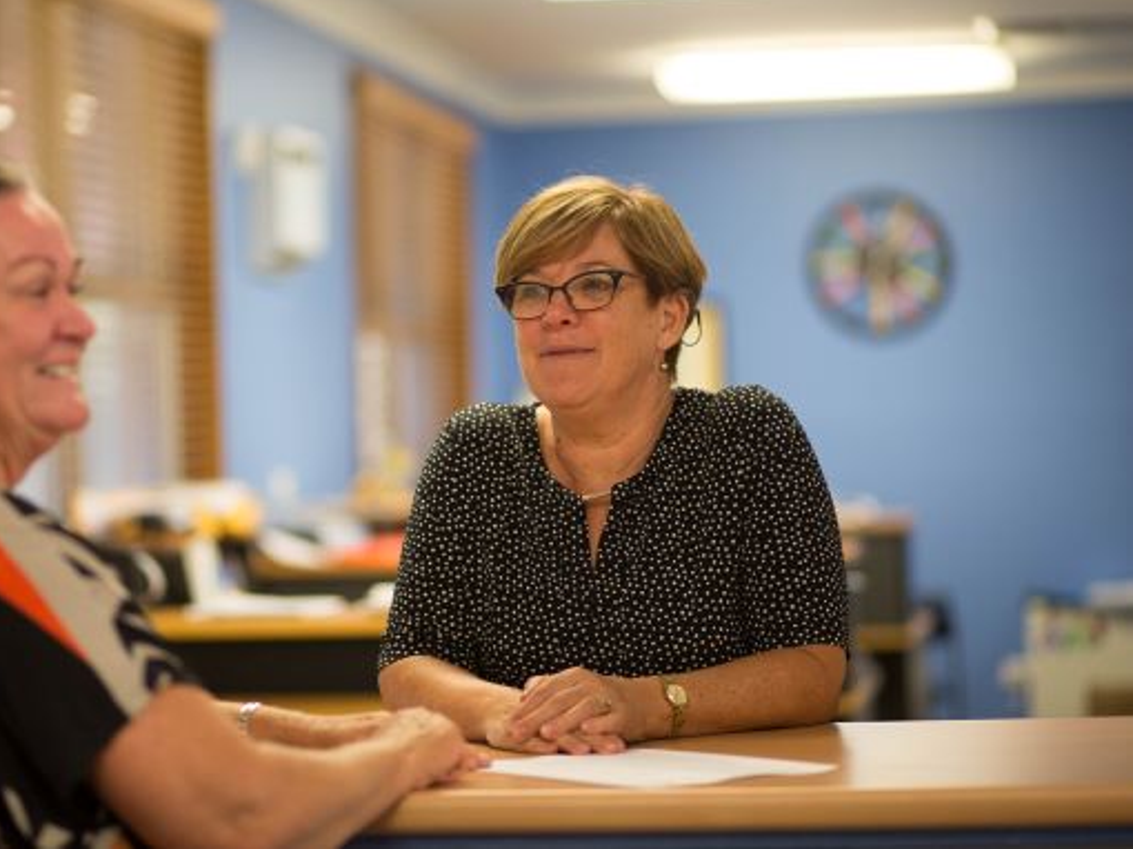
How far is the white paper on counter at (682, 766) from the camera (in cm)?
210.2
